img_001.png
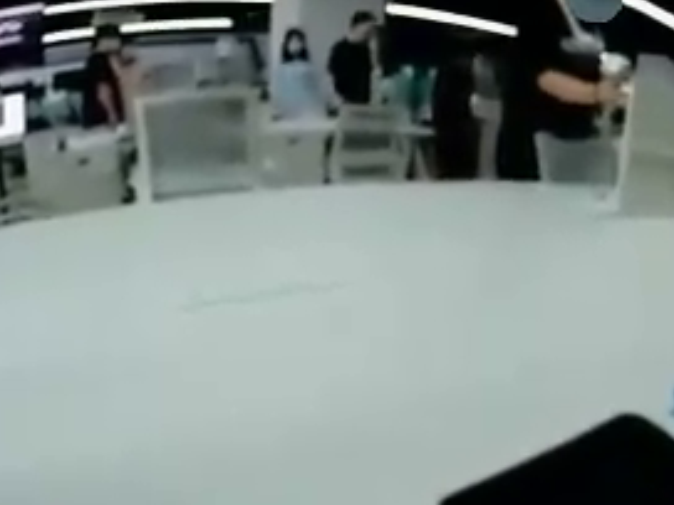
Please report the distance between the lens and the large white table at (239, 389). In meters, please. 0.43 m.
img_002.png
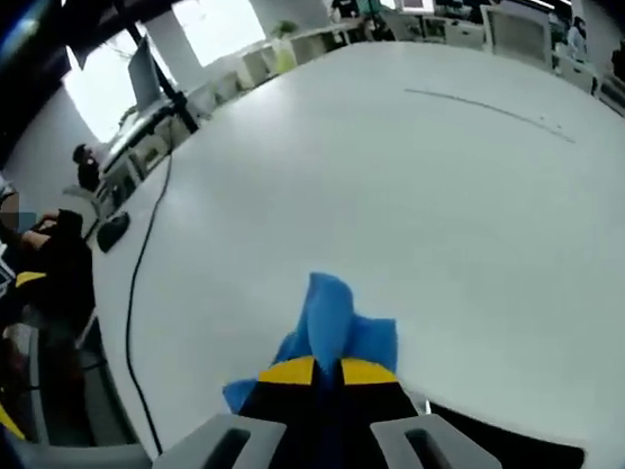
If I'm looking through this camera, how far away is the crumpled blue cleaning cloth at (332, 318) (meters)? 0.11 m.
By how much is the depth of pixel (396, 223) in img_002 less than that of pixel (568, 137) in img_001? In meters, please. 1.46 m.
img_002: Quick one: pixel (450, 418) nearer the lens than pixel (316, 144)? Yes.
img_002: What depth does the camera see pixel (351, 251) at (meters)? 0.17 m.
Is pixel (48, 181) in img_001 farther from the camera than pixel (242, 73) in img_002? No.
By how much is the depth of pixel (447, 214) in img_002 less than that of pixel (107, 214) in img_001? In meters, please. 0.88 m.
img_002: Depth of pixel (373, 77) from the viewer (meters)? 0.40 m.
